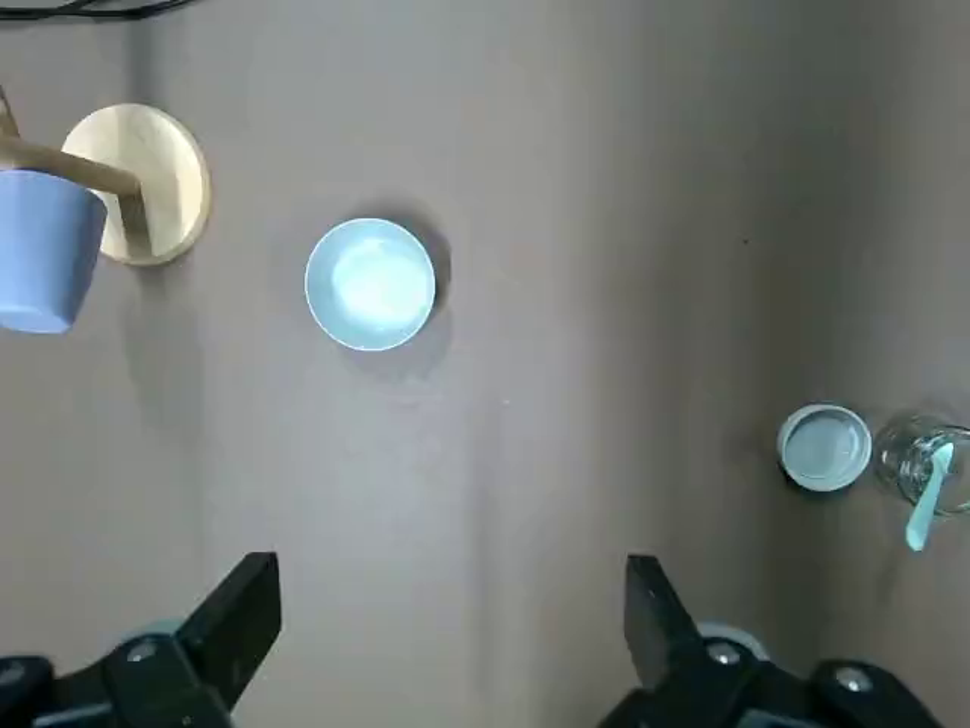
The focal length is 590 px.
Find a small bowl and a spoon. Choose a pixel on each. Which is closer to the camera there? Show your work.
Small bowl: pixel (369, 284), depth ≈ 57.2 cm
Spoon: pixel (917, 530), depth ≈ 47.8 cm
Comparison: 47.8 < 57.2
Closer to the camera: spoon
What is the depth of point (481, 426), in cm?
59.2
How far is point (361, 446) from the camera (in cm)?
60.1
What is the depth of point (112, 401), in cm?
60.7
